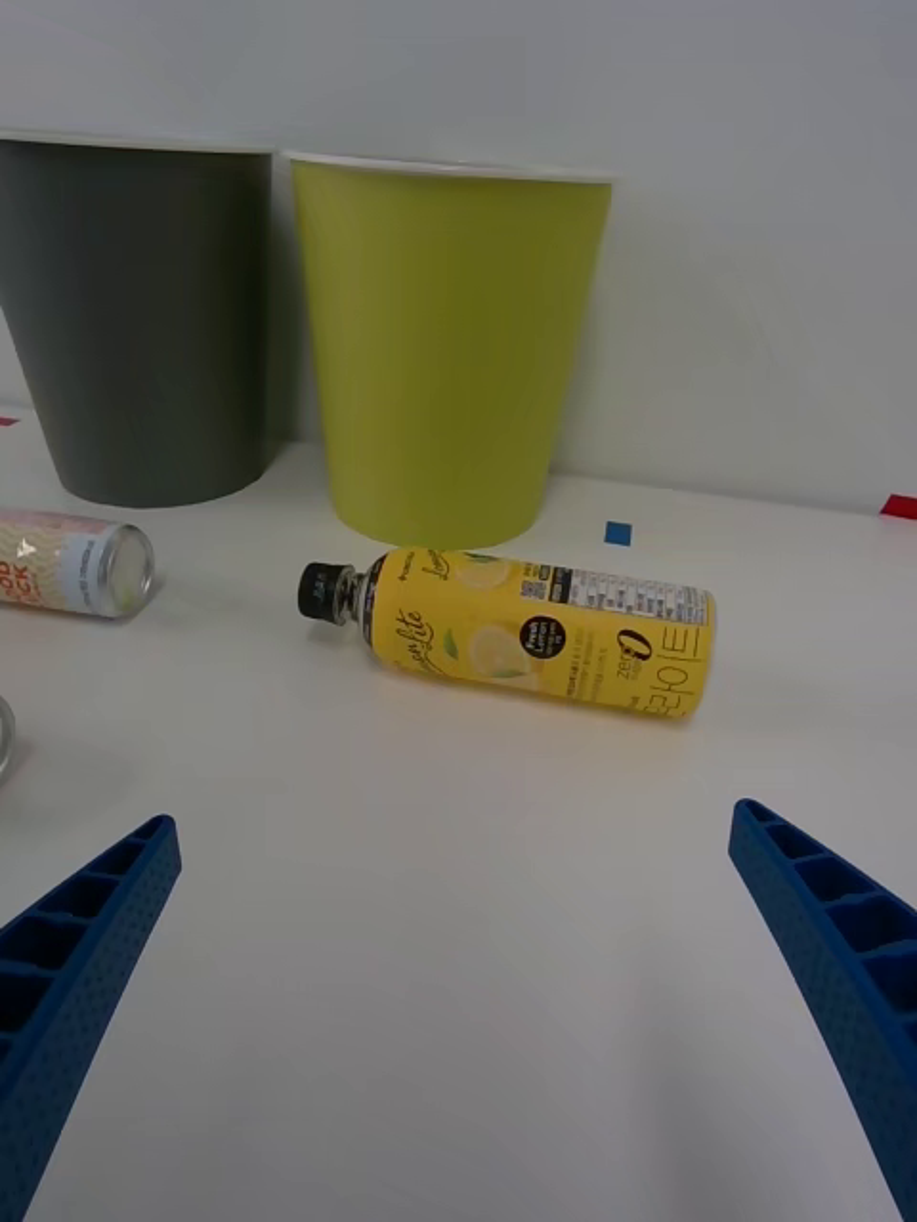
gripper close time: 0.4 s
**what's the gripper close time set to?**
0.4 s

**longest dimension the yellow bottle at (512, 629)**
20.4 centimeters

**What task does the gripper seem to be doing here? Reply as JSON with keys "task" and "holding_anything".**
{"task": "probably picking up drink containers and sorting them into bins", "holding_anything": false}

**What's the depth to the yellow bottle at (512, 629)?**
35.2 centimeters

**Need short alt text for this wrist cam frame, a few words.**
Open blue gripper facing drinks and two bins

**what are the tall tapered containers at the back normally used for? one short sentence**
They look like bins, normally used for holding trash or recycling.

